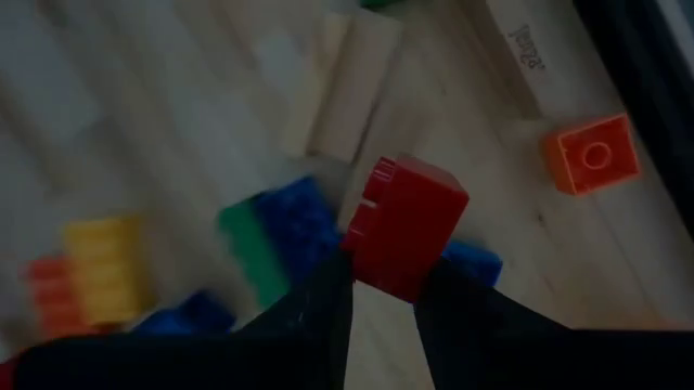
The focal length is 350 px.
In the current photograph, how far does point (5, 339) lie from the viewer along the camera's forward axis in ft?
0.832

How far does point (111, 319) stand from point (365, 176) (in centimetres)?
18.5

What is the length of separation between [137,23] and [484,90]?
8.03 inches

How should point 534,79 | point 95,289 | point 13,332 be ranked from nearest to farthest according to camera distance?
point 534,79 → point 95,289 → point 13,332

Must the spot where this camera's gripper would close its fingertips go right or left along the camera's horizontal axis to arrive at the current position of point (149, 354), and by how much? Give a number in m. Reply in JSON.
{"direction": "left", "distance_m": 0.031}

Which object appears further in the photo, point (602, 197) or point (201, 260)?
point (201, 260)

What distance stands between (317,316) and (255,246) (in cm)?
13.3

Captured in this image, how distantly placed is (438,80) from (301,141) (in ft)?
0.269

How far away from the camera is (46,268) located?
21.8 centimetres

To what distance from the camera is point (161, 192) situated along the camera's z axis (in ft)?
0.730

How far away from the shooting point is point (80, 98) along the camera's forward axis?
21.7cm

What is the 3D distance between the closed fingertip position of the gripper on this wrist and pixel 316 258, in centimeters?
8.8

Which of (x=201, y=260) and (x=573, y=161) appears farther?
(x=201, y=260)

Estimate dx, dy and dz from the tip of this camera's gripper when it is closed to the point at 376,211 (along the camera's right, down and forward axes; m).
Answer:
(-0.003, -0.014, -0.016)

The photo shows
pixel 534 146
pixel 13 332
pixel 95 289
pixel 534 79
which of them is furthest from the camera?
pixel 13 332

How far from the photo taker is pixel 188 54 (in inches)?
8.08

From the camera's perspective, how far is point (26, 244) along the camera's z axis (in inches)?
9.47

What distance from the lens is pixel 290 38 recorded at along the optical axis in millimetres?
197

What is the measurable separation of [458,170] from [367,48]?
0.083 metres

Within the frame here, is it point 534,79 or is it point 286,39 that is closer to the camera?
point 534,79

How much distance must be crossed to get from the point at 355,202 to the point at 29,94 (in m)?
0.218

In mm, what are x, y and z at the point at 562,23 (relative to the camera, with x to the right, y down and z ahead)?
(109, -89, 178)

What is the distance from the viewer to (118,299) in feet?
0.711

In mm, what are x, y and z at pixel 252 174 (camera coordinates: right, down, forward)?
(-60, -13, 214)

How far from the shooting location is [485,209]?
20.2 cm

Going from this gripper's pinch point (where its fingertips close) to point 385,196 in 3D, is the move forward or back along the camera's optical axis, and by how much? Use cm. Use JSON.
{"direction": "back", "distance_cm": 1.7}

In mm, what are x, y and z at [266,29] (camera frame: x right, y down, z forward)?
(-47, -94, 198)
